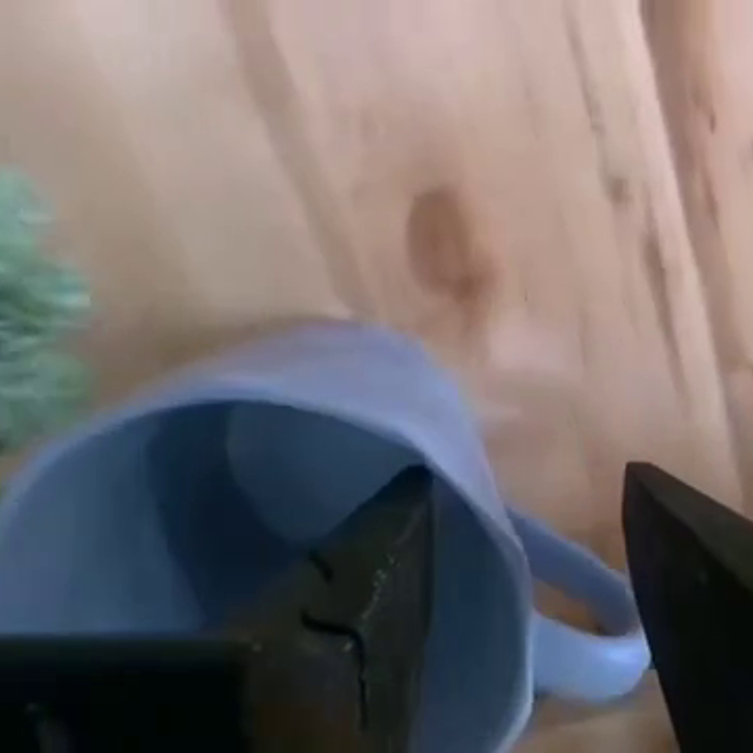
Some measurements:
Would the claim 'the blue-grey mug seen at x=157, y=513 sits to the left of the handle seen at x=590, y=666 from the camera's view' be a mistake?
no
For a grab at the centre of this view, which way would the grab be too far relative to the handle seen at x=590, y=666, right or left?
left
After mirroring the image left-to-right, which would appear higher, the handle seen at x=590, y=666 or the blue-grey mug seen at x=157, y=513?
the blue-grey mug
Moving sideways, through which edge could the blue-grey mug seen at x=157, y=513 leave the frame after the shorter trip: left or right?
left
